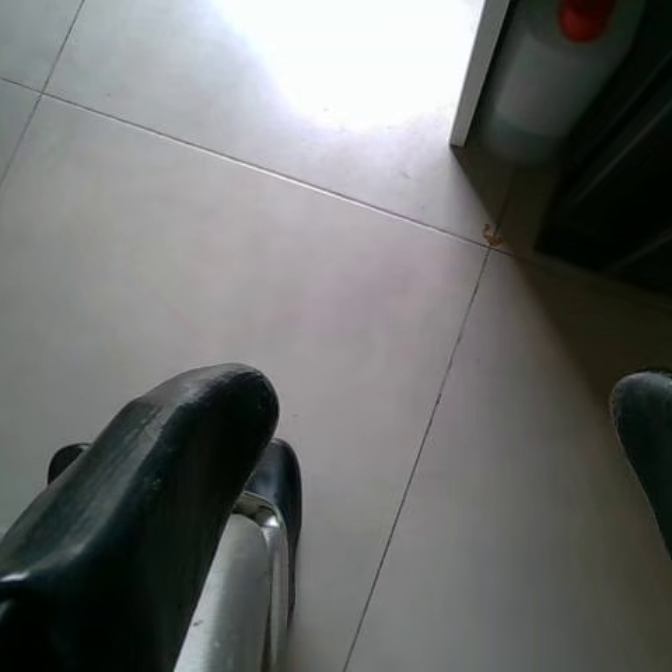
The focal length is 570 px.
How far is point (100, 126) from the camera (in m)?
0.688
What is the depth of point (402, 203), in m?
0.678
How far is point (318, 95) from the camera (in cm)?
69.2
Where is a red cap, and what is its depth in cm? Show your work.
Location: (581, 24)
Edges: (559, 21), (608, 21)
Size in the image = 608 - 559 = 49 px
Real size ~ 3.7 cm
Distance = focal length * real size / size in the image = 570 * 3.7 / 49 = 43.0 cm
